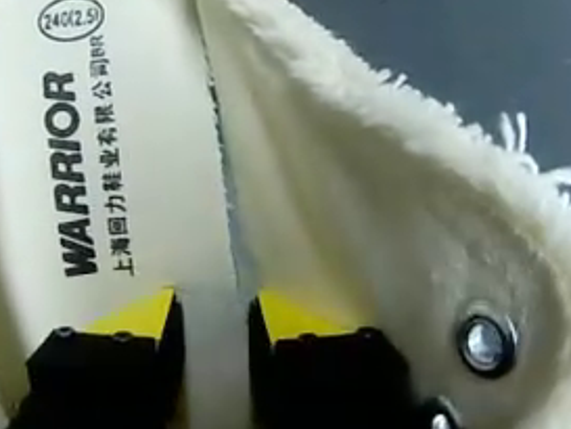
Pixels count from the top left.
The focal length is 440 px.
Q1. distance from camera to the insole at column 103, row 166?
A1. 0.097 m

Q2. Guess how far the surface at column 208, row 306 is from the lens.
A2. 0.105 m

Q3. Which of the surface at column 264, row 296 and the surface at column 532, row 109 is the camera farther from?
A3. the surface at column 532, row 109

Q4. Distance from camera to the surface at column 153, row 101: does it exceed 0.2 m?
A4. no

